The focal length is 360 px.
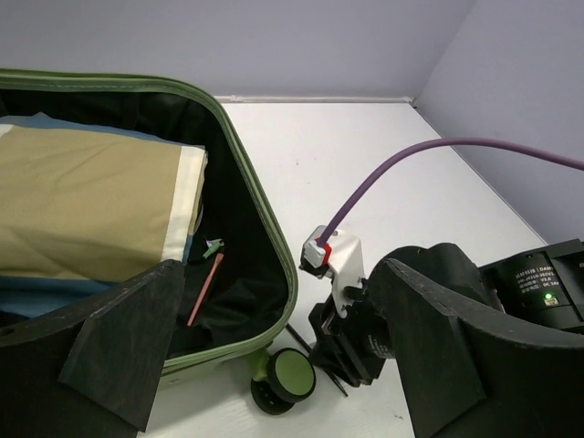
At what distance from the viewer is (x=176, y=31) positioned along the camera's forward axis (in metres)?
0.622

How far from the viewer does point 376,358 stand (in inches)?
13.44

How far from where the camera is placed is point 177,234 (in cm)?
37.7

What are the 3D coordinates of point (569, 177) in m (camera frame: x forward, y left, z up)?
(0.736, -0.573, 0.097)

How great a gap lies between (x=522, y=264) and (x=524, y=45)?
731 millimetres

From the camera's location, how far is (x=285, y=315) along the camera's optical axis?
1.114ft

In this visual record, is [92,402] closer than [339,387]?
Yes

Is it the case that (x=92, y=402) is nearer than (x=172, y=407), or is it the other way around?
(x=92, y=402)

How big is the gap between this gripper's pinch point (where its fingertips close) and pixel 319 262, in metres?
0.173

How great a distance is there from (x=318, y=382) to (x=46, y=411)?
388mm

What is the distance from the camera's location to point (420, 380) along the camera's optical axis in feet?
0.341

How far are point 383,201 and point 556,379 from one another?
0.631 metres

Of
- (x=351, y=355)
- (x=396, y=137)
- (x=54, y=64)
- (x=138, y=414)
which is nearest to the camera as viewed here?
(x=138, y=414)

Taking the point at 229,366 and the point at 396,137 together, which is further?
the point at 396,137

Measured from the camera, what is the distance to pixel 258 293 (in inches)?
16.05

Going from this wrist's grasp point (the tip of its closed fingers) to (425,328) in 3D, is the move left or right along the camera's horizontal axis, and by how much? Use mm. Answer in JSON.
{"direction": "right", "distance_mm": 43}

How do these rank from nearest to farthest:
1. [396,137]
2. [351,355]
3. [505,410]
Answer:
[505,410] → [351,355] → [396,137]

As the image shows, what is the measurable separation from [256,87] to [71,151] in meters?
0.488

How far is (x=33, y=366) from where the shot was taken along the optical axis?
65 mm

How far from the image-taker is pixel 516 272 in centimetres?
27.0

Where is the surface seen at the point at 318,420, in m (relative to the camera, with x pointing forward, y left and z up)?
(0.393, -0.027, -0.217)

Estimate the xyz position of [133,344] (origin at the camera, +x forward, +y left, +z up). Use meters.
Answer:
(0.105, 0.048, -0.036)

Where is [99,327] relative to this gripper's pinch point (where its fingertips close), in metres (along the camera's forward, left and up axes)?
(-0.063, 0.042, -0.009)

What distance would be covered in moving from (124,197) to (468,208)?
0.648 metres

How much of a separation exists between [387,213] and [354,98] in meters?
0.406

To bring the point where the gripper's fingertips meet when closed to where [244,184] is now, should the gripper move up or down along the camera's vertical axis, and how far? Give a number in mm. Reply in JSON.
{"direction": "up", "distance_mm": 66}

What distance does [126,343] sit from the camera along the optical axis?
10.1cm
